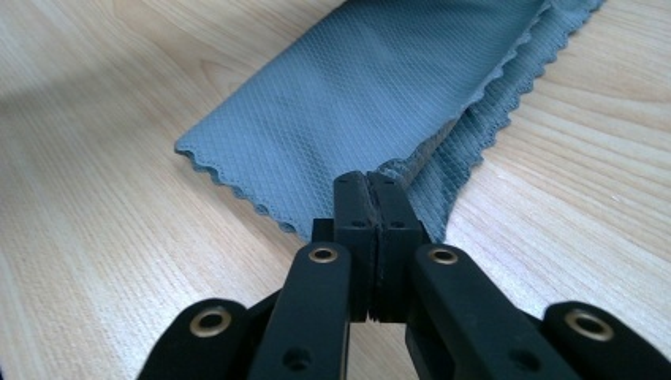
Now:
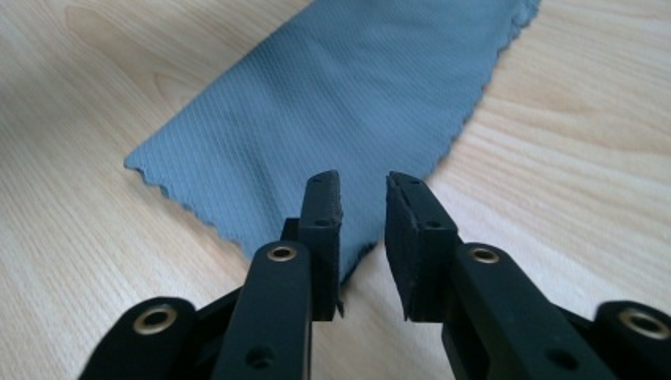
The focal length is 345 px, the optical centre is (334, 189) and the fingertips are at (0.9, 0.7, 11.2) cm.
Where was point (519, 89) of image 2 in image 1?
[593, 77]
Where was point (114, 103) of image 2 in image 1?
[162, 89]
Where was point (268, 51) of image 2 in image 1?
[319, 36]
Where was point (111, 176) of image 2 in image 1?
[160, 161]
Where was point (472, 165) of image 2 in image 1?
[545, 157]
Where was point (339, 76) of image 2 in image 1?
[392, 62]
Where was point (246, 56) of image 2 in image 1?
[295, 41]
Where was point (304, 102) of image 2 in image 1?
[358, 87]
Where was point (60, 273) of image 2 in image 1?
[112, 258]
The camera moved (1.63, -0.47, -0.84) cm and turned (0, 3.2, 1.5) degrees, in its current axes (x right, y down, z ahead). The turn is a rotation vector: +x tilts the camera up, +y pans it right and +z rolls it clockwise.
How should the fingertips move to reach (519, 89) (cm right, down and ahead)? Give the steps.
Match in image 1: (593, 77)
Lens distortion: small
Without the rotation = (593, 77) rotated by (0, -3.2, -1.5) degrees = (561, 75)
Disparity in x = 561 - 519 = 42 px
Pixels from centre = 561 - 334 = 227 px
Depth = (focal length * move right - pixels from centre * move ahead) / disparity = (345 * 1.63 - 227 * (-0.84)) / 42 = (562.35 - (-190.68)) / 42 = 753.03 / 42 = 17.9 cm
Right of the camera = (x - centre x) * depth / focal length = (519 - 334) * 17.9 / 345 = 9.6 cm
Down from the camera = (y - centre y) * depth / focal length = (89 - 189) * 17.9 / 345 = -5.2 cm
From the fingertips = (right, down, depth) - fingertips = (9.6, -5.2, 17.9) - (0.9, 0.7, 11.2) = (8.7, -5.9, 6.7) cm
Between the fingers? no
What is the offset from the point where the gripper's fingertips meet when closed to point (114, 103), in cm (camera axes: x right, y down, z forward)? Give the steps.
Match in image 1: (162, 89)
Lens distortion: small
Without the rotation = (162, 89) rotated by (0, -3.2, -1.5) degrees = (135, 91)
Disparity in x = 135 - 114 = 21 px
Pixels from centre = 135 - 334 = -199 px
Depth = (focal length * move right - pixels from centre * move ahead) / disparity = (345 * 1.63 - (-199) * (-0.84)) / 21 = (562.35 - 167.16) / 21 = 395.19 / 21 = 18.8 cm
Right of the camera = (x - centre x) * depth / focal length = (114 - 334) * 18.8 / 345 = -12.0 cm
Down from the camera = (y - centre y) * depth / focal length = (103 - 189) * 18.8 / 345 = -4.7 cm
From the fingertips = (right, down, depth) - fingertips = (-12.0, -4.7, 18.8) - (0.9, 0.7, 11.2) = (-12.9, -5.4, 7.6) cm
Between the fingers? no
